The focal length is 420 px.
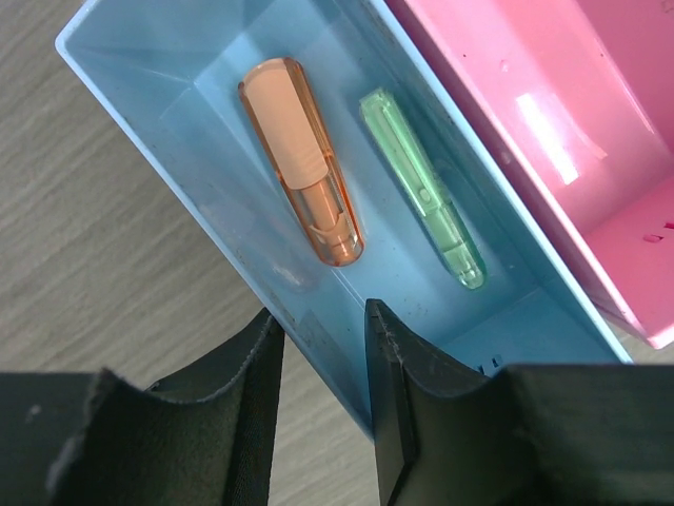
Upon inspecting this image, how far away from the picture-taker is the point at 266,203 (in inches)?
6.66

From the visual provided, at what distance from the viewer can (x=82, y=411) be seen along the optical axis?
32 millimetres

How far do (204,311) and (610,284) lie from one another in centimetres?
16.1

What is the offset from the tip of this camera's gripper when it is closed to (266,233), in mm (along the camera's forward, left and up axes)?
(4, 23, 26)

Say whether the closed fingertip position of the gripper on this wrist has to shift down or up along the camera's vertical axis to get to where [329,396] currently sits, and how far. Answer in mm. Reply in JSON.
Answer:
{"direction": "down", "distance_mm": 50}

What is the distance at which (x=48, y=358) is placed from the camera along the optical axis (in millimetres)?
203

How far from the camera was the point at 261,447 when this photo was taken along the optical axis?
8.9 cm

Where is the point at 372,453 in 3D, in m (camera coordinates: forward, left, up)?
(0.204, -0.017, -0.098)

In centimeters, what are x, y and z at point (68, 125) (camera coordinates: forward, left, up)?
(18.2, 12.0, 5.8)

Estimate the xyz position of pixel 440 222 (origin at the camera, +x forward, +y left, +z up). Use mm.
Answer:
(168, -42, 13)

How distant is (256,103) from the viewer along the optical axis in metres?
0.153

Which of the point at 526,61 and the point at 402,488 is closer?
the point at 402,488

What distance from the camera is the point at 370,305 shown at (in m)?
0.137

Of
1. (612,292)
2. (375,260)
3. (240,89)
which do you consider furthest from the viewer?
(375,260)

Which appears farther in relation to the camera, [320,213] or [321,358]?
[320,213]

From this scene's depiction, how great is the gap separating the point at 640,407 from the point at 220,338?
184mm

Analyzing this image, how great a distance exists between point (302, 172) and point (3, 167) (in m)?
0.142

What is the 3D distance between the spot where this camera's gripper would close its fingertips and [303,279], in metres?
0.015

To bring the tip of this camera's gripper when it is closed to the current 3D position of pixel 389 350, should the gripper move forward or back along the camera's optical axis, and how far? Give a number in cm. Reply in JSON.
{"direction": "back", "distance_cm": 5.4}

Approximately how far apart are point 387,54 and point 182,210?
4.33 inches

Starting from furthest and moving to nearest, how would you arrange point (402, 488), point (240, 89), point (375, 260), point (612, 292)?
1. point (375, 260)
2. point (240, 89)
3. point (612, 292)
4. point (402, 488)

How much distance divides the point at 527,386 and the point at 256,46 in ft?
0.544

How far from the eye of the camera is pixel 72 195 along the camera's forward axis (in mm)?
188

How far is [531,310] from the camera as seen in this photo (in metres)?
0.166

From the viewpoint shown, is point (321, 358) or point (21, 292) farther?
point (21, 292)

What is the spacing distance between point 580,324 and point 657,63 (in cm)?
10.2

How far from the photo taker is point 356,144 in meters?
0.169
